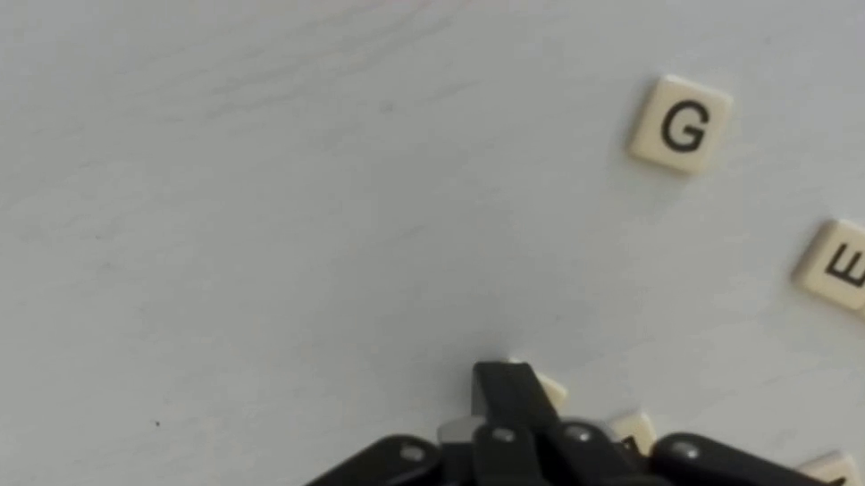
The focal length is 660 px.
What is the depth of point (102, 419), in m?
0.176
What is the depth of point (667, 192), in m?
0.161
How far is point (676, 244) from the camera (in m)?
0.165
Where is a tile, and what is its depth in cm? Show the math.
Position in the image: (676, 137)
Opposite edges: (643, 112), (720, 138)
Size in pixels = √((720 − 643)² + (138 − 112)²) = 81 px
True size ≈ 2.0 cm
Distance from the camera = focal length × true size / size in pixels = 660 × 2.0 / 81 = 16.3 cm
